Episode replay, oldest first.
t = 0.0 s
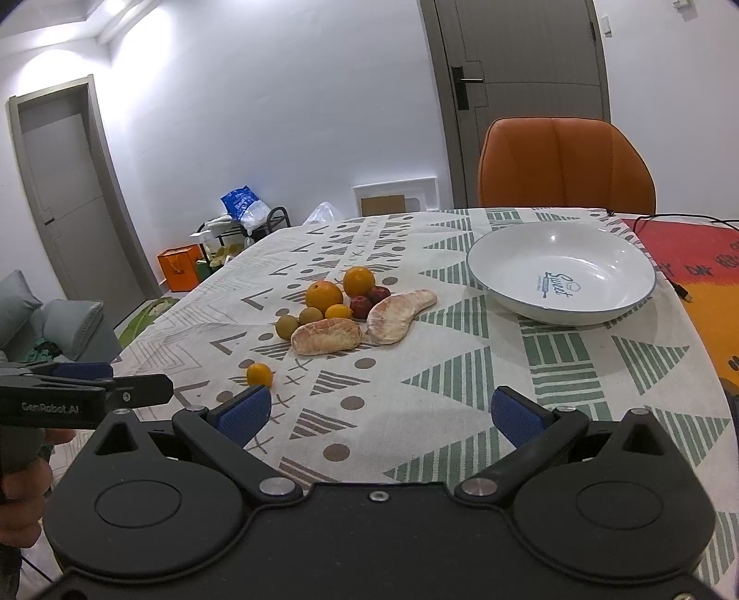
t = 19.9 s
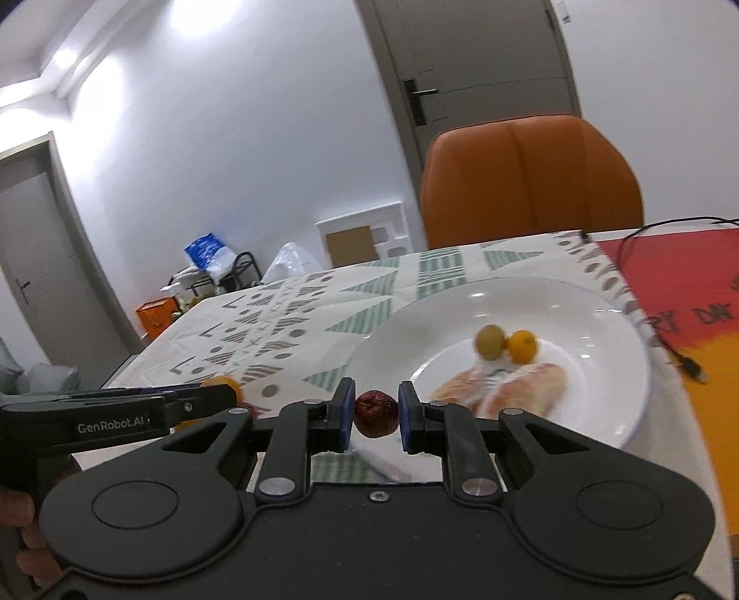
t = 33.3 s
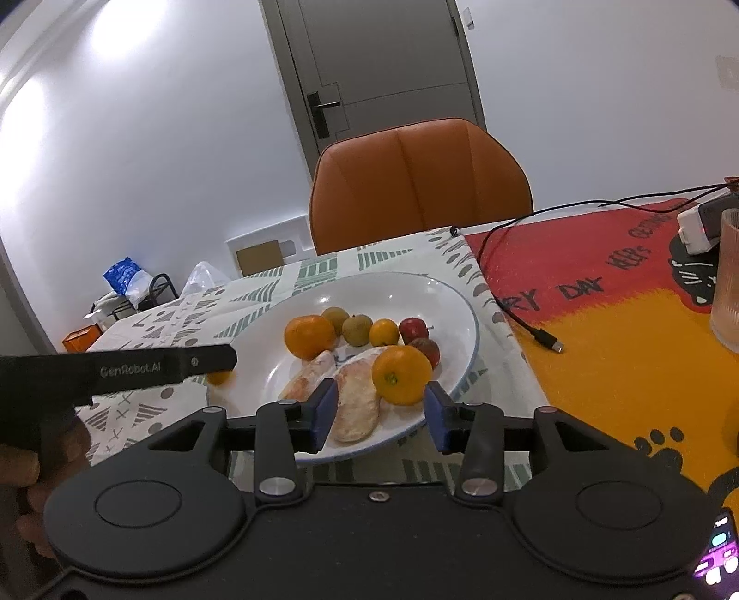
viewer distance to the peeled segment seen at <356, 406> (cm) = 21.6
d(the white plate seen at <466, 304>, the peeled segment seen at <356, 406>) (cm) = 10.6
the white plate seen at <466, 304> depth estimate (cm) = 24.6
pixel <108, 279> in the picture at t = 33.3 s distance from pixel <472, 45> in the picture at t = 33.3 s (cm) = 223.6
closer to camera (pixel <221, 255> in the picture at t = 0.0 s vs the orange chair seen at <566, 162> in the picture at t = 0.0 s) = orange chair seen at <566, 162> in the picture at t = 0.0 s
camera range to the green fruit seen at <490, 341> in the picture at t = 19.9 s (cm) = 24.4
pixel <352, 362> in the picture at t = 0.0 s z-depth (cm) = 30.5
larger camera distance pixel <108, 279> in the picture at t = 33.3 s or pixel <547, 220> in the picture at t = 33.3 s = pixel <108, 279> in the picture at t = 33.3 s
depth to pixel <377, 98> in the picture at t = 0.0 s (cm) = 155.3
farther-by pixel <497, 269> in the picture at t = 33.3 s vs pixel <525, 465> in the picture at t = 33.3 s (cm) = 21.0
